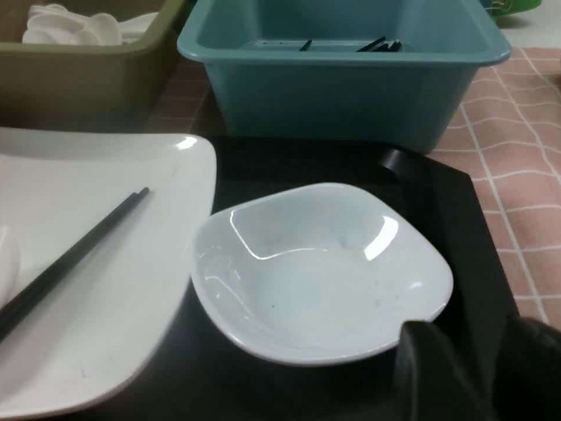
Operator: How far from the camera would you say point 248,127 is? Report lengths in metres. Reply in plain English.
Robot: The distance from the camera to point 248,127 comes out to 0.41m.
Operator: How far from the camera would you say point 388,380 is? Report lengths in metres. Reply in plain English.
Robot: The distance from the camera to point 388,380 comes out to 0.26m.
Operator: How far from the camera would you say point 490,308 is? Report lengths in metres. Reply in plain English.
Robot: The distance from the camera to point 490,308 comes out to 0.25m.
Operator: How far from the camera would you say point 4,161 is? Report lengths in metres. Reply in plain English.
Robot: The distance from the camera to point 4,161 comes out to 0.41m.
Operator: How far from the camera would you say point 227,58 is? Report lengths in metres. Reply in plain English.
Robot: The distance from the camera to point 227,58 comes out to 0.35m.
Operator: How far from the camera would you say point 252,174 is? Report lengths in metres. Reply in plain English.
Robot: The distance from the camera to point 252,174 comes out to 0.39m.
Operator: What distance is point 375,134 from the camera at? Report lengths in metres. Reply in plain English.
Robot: Looking through the camera, point 375,134 is about 0.40m away.
